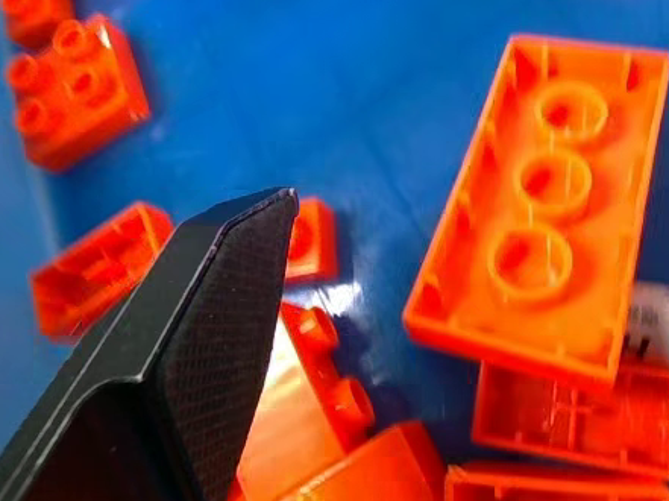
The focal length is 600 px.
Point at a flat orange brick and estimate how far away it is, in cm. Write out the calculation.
Position in the image: (542, 202)
Edge pixels: (505, 368), (565, 40)
Span in pixels = sqrt((565 - 505)^2 + (368 - 40)^2) = 333 px
Real span: about 6.3 cm
Distance = focal length * real span / span in pixels = 600 * 6.3 / 333 = 11.4 cm
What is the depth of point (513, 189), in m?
0.110
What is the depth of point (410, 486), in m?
0.094
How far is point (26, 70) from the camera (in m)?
0.163
